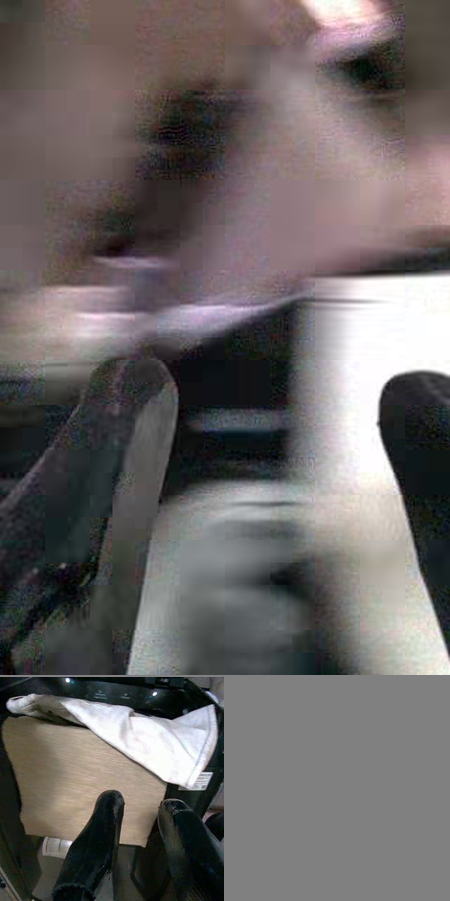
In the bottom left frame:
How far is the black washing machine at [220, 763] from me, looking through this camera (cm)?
35.0

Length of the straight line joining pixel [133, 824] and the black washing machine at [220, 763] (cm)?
22.5

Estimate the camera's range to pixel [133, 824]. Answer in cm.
43.7

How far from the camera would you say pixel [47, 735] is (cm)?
35.6

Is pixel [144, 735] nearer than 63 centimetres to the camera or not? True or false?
true

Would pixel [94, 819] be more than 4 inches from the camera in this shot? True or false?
false

